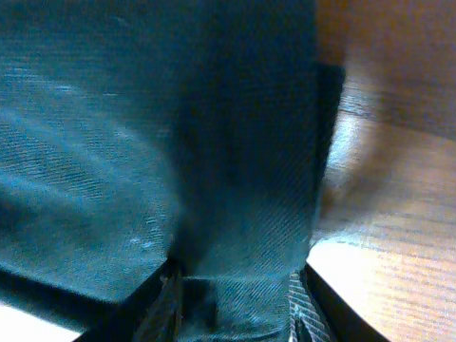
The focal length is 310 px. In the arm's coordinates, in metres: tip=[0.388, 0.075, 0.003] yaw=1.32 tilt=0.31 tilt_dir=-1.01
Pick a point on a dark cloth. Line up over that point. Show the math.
Dark cloth: pixel (135, 118)
Where the gripper would land: (238, 274)
Gap right in the picture ~ -0.027 m
Gap up in the picture ~ 0.049 m
Picture right, in the arm's axes = (cos(yaw), sin(yaw)) = (cos(1.32), sin(1.32)) = (0.248, 0.969)
Picture up, in the arm's axes = (-sin(yaw), cos(yaw)) = (-0.969, 0.248)
Move = gap right * picture right + gap up * picture up = -0.027 * (0.248, 0.969) + 0.049 * (-0.969, 0.248) = (-0.054, -0.014) m
Target = tip + move = (0.388, 0.075) + (-0.054, -0.014) = (0.334, 0.061) m
Length of the move = sqrt((-0.054)**2 + (-0.014)**2) = 0.056 m
Lined up already (within 0.02 m)? 0.056 >= 0.02, so no
